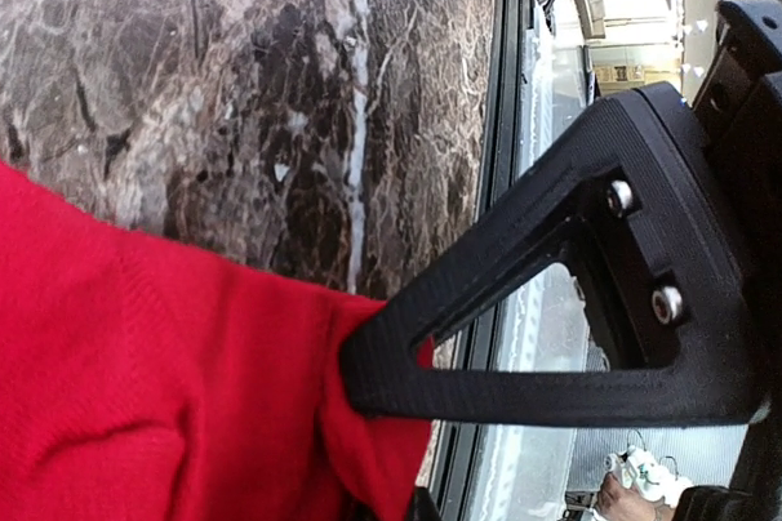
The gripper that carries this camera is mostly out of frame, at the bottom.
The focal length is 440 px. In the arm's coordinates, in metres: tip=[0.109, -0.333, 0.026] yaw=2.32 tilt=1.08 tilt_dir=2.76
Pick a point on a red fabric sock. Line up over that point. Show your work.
Red fabric sock: pixel (173, 433)
Spot straight below the gripper: (337, 485)
Error right in the picture ≈ -0.046 m
Error up in the picture ≈ 0.031 m
Picture right, in the arm's axes = (cos(yaw), sin(yaw)) = (cos(2.32), sin(2.32)) = (-0.681, 0.732)
Picture up, in the arm's axes = (-sin(yaw), cos(yaw)) = (-0.732, -0.681)
Move = error right * picture right + error up * picture up = -0.046 * (-0.681, 0.732) + 0.031 * (-0.732, -0.681) = (0.009, -0.055) m
Target = tip + move = (0.109, -0.333) + (0.009, -0.055) = (0.118, -0.388) m
Length of the move = sqrt(0.009^2 + (-0.055)^2) = 0.056 m
Lined up already (within 0.02 m)? 0.056 >= 0.02, so no
